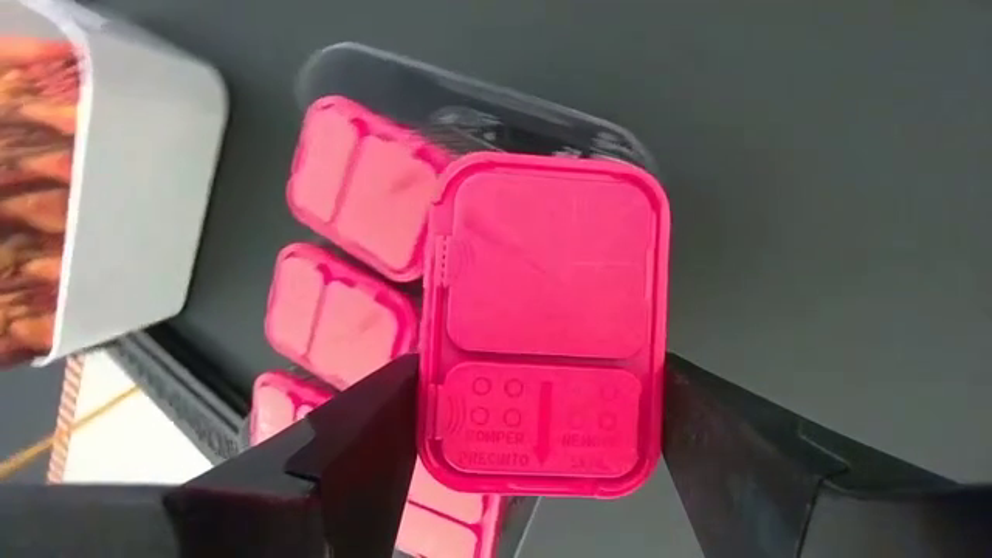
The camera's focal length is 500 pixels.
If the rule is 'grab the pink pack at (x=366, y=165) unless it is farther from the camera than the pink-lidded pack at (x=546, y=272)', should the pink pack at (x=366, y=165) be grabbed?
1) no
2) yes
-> 1
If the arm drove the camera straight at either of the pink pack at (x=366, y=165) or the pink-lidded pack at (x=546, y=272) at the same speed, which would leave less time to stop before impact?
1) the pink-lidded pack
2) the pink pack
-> 1
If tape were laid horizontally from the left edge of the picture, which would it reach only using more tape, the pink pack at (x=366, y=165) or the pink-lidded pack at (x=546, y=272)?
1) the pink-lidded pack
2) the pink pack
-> 1
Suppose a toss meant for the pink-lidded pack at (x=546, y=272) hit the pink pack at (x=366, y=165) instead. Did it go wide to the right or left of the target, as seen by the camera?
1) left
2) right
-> 1
